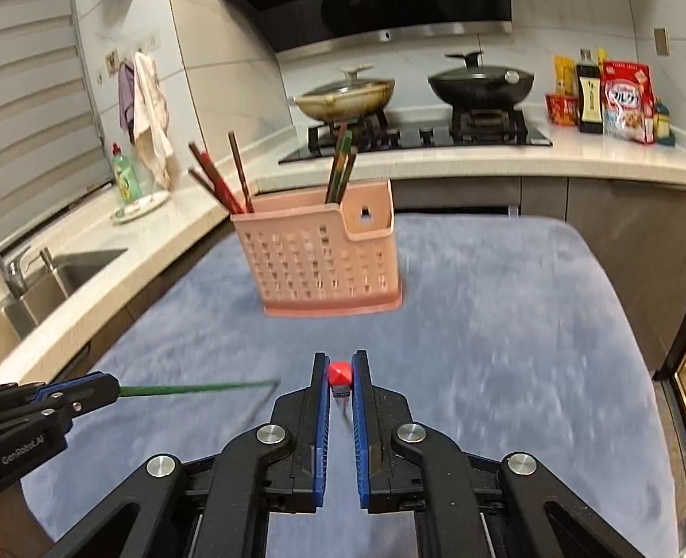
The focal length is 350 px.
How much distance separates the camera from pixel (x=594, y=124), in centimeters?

80.1

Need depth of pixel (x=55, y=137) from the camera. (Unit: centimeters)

80.8

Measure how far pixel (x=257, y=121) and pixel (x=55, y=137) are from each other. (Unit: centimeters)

72.5

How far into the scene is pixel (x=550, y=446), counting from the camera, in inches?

9.5

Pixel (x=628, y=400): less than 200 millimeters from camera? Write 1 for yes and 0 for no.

0

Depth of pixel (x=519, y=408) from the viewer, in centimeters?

28.1

